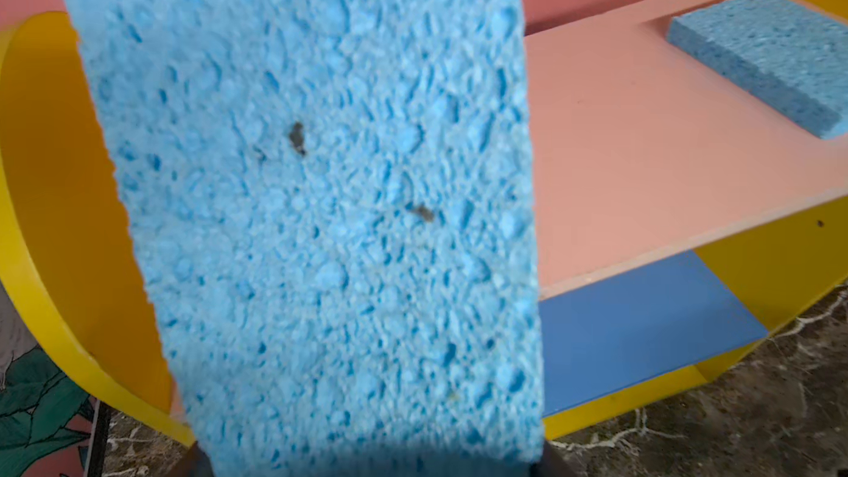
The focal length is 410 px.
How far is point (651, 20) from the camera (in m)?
0.325
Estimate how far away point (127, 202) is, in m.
0.067
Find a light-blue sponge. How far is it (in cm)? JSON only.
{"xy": [318, 173], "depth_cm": 6.7}
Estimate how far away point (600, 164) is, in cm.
24.5
